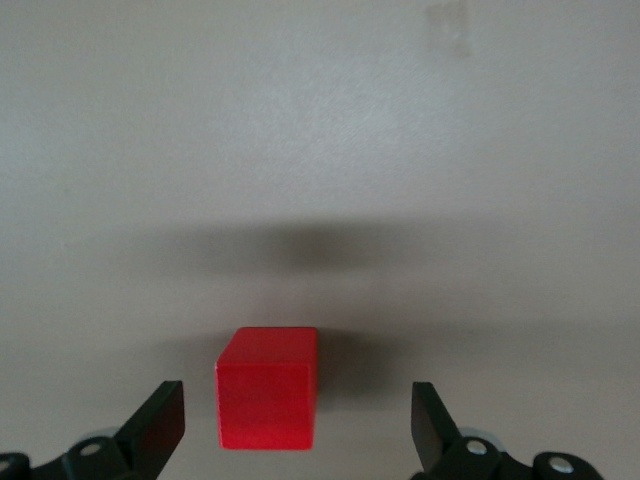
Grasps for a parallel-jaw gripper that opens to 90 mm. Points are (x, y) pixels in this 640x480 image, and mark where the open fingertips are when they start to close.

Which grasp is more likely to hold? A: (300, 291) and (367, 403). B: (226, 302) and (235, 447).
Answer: B

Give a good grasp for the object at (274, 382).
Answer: [[209, 377], [333, 377]]

